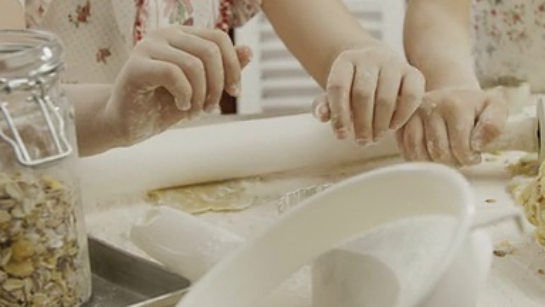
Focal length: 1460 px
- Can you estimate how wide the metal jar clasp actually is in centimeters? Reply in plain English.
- The span of the metal jar clasp from edge to edge is 3.0 cm.
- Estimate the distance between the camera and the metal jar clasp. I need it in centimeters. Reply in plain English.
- The distance between the lens and the metal jar clasp is 71.0 cm.
